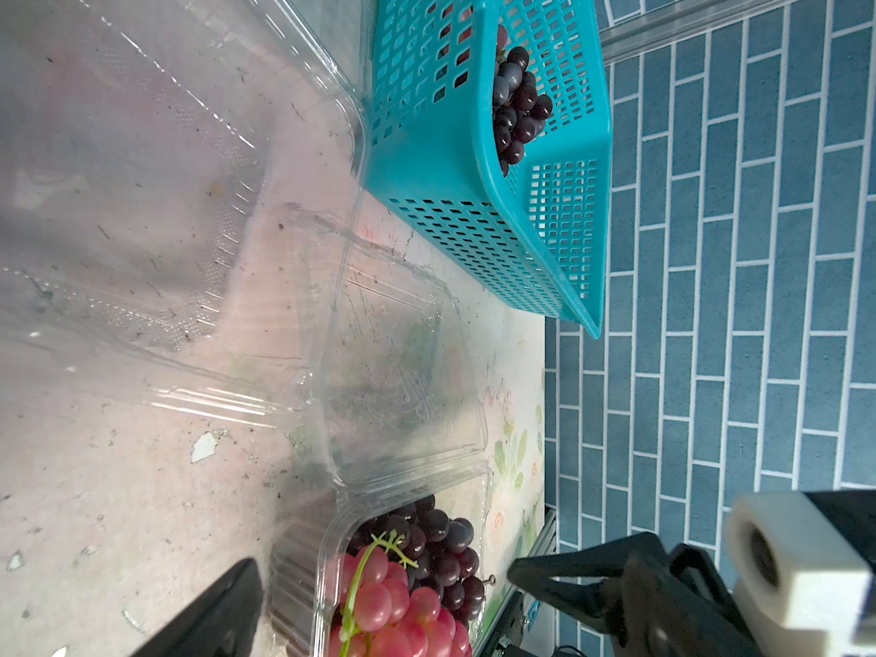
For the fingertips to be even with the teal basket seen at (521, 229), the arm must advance 13.3 cm.
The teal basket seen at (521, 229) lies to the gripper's right.
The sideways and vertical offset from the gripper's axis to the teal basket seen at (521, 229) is 4.1 cm to the right and 5.5 cm up.
